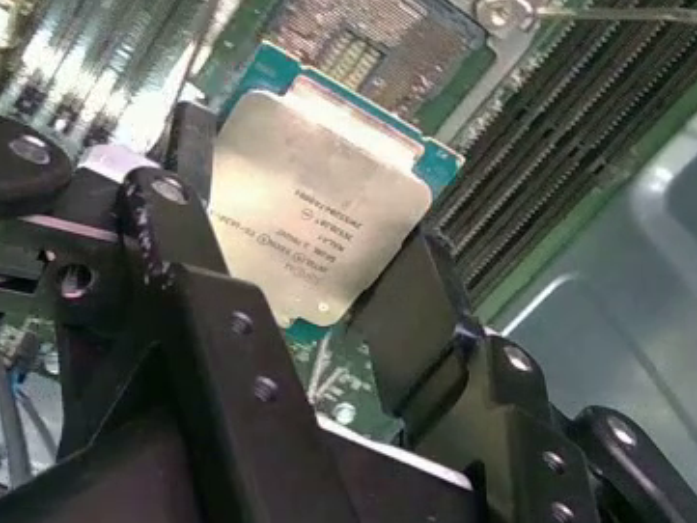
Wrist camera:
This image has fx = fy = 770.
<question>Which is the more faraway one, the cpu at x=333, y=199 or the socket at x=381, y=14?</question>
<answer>The socket lies farther out.</answer>
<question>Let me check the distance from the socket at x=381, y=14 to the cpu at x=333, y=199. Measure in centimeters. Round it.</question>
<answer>8 cm or so.</answer>
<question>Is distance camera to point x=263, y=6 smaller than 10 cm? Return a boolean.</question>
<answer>False</answer>
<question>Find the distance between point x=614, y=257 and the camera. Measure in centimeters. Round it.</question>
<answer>I'd estimate 23 cm.</answer>
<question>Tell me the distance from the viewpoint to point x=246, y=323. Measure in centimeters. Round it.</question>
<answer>It's 9 cm away.</answer>
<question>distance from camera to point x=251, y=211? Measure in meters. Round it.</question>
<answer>0.14 m.</answer>
